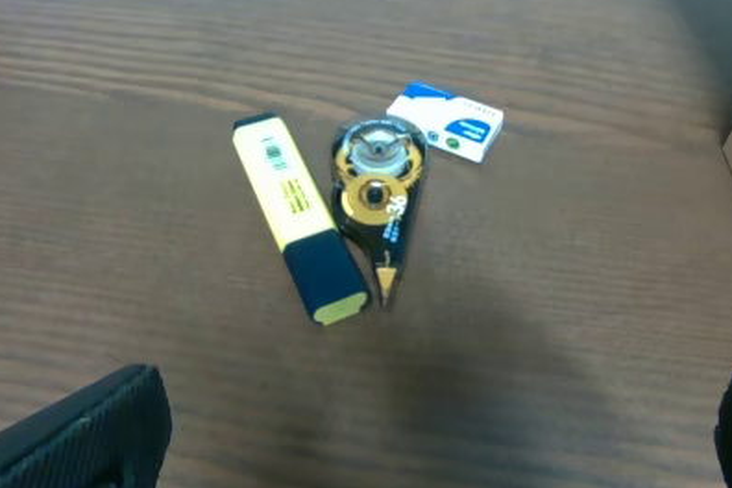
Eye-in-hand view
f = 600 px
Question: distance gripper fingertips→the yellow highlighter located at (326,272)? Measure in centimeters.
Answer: Approx. 14.9 cm

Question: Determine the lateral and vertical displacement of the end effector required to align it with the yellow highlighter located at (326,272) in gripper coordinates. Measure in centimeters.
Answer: Left 4.4 cm, down 6.2 cm

